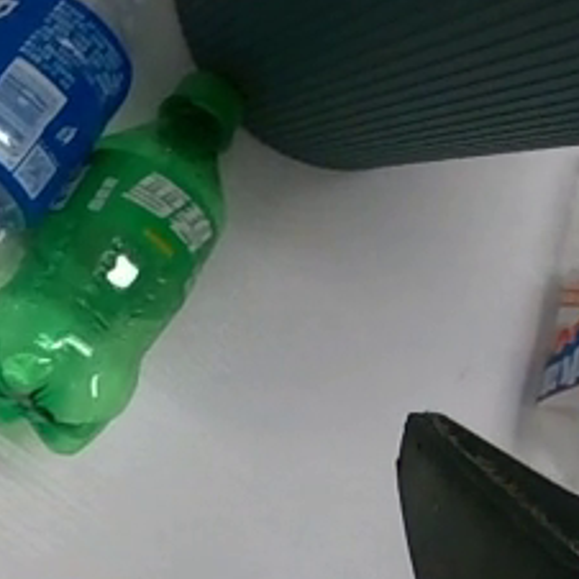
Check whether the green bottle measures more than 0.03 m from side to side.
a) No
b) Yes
b) Yes
